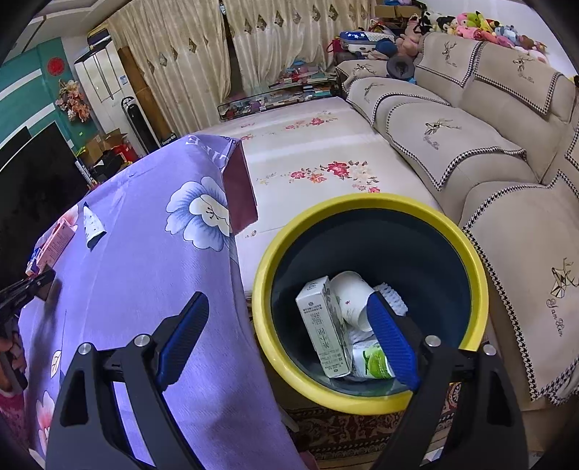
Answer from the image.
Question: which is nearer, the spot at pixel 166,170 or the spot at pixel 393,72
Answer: The spot at pixel 166,170

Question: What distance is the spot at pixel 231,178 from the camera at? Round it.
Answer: About 0.5m

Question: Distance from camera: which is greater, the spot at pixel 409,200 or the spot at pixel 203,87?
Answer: The spot at pixel 203,87

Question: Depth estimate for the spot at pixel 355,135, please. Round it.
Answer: About 1.3m

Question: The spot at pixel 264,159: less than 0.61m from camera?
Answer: No

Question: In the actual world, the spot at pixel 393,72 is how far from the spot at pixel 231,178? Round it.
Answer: About 1.8m

